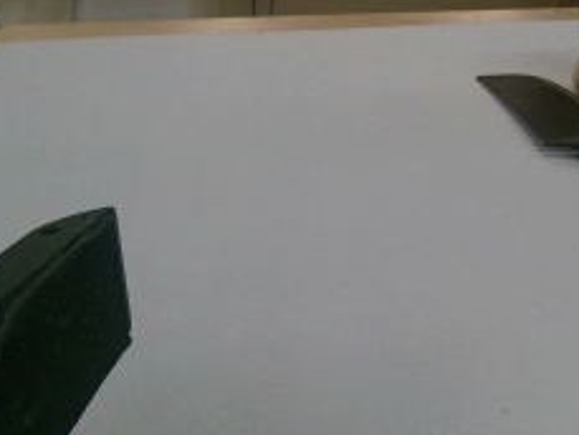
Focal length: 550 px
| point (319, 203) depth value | 247 mm |
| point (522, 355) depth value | 180 mm |
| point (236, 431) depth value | 156 mm |
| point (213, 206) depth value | 243 mm |
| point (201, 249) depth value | 218 mm |
